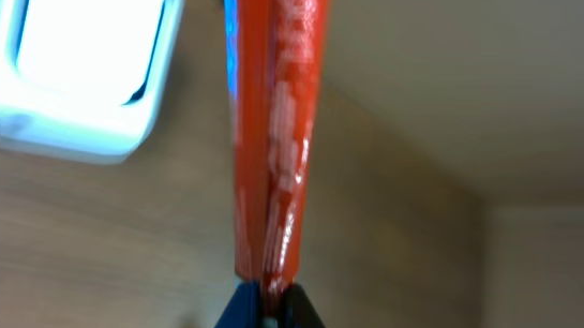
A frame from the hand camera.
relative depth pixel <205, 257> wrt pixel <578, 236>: -30 centimeters
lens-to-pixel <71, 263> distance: 24 centimeters
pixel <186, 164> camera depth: 31 centimeters
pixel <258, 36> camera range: 9 centimeters
